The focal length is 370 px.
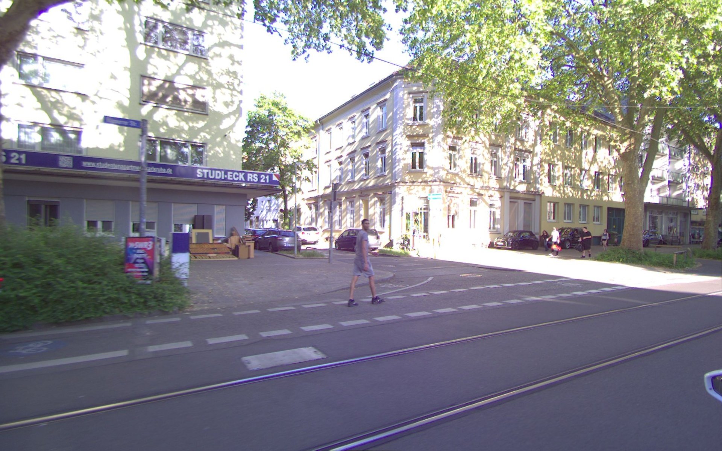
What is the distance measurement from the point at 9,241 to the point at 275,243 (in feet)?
47.7

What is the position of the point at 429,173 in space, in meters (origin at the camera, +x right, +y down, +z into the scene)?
(4.87, -3.89, 27.38)

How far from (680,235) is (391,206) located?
4672 cm

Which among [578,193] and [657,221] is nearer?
[578,193]

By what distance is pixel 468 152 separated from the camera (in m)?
29.5

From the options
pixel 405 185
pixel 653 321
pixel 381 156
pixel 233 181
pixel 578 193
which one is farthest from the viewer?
pixel 578 193

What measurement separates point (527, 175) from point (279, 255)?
24.1 meters

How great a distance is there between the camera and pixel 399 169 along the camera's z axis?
27.9 metres

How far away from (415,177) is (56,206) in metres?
20.9

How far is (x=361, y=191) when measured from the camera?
3209 cm

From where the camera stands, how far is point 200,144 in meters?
19.2

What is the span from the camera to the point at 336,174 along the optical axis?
120 feet

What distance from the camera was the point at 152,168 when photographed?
54.3 ft

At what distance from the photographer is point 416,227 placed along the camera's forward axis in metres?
27.6

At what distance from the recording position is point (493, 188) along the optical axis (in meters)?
30.5

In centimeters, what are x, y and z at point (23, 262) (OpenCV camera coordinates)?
(-564, 55, 614)

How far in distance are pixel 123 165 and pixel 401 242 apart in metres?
14.7

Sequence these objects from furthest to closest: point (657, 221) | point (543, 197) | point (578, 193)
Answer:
point (657, 221) > point (578, 193) > point (543, 197)

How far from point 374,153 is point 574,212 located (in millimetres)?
21345

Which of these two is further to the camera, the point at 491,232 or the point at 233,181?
the point at 491,232

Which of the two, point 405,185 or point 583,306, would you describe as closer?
point 583,306

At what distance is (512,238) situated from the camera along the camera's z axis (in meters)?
27.9

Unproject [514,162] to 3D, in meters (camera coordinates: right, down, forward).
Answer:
(13.10, -5.53, 32.18)
